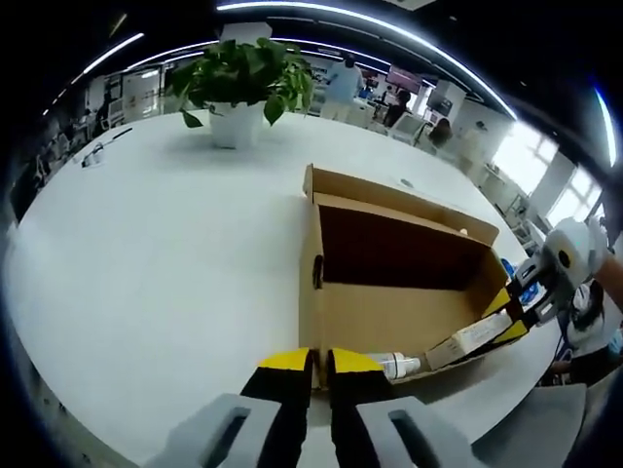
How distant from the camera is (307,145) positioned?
1.733 feet

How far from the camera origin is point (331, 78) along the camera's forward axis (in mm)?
1909

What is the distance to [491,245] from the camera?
25.5 cm

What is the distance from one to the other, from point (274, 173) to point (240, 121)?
0.554 feet

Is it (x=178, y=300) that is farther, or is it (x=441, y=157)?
(x=441, y=157)

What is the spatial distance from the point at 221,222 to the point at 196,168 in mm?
199

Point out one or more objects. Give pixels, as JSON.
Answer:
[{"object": "potted plant", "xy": [238, 83]}]

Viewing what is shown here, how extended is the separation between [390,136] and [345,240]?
258.8cm

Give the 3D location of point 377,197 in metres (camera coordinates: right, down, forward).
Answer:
(0.101, -0.101, 0.351)

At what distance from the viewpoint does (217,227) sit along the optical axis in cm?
25.9

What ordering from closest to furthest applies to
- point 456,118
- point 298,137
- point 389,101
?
point 298,137, point 389,101, point 456,118

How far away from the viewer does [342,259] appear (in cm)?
23.8

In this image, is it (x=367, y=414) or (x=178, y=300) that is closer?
(x=367, y=414)

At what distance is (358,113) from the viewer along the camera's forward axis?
237.1cm

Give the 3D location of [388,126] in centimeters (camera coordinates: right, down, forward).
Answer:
(85.5, -161.0, 213.4)

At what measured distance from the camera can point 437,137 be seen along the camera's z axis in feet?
7.69

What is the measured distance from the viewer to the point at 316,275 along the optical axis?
14.0cm

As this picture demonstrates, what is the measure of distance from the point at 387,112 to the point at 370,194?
8.635ft
